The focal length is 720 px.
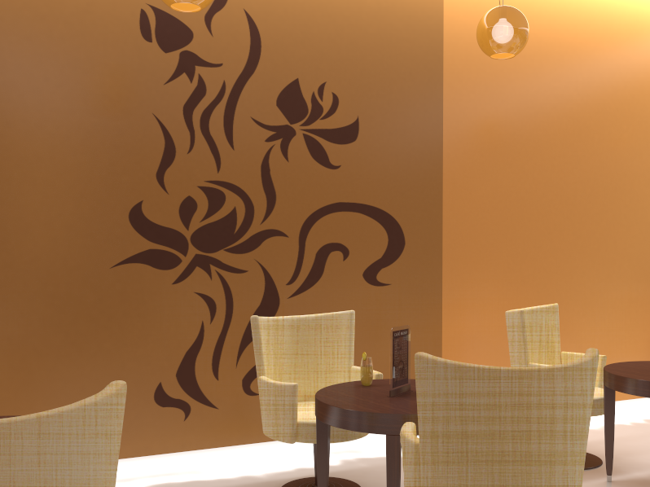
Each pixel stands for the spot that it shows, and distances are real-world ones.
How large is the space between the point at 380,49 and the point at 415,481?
344 centimetres

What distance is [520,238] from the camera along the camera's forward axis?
18.8 ft

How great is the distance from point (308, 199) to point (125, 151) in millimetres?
1243

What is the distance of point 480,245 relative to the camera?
18.3ft

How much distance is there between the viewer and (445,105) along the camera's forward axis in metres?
5.46

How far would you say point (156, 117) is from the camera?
4600 millimetres

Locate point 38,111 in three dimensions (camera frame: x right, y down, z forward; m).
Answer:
(-1.68, -0.78, 4.33)

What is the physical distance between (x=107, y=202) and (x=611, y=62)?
4.34 meters

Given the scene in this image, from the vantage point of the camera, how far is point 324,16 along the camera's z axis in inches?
199

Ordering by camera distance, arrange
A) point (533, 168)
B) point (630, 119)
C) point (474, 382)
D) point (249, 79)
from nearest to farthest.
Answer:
point (474, 382)
point (249, 79)
point (533, 168)
point (630, 119)

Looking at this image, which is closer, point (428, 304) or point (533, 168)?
point (428, 304)

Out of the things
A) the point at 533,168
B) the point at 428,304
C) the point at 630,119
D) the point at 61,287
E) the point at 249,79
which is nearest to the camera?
the point at 61,287

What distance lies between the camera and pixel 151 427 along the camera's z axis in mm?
4571

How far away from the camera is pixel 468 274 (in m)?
5.53

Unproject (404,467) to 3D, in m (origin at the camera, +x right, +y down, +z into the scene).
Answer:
(0.31, 0.88, 2.81)

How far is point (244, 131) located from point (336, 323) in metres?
1.42

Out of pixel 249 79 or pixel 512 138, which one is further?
pixel 512 138

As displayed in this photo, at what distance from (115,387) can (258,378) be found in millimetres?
2130

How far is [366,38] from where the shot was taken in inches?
204

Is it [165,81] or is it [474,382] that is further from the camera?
[165,81]

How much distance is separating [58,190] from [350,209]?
192cm

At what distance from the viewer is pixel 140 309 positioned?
14.9 ft

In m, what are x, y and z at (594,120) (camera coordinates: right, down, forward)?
(2.29, -1.05, 6.06)
